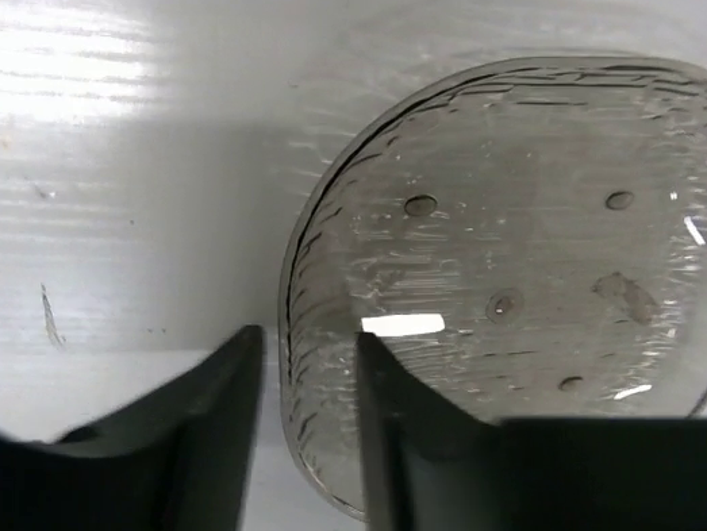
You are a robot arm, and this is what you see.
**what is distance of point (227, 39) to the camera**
11.8 cm

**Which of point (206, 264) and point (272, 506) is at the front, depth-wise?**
point (206, 264)

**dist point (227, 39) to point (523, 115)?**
7.7 cm

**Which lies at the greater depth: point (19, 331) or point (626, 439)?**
point (19, 331)

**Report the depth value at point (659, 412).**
20.4 cm

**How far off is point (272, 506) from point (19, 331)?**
9.8 cm

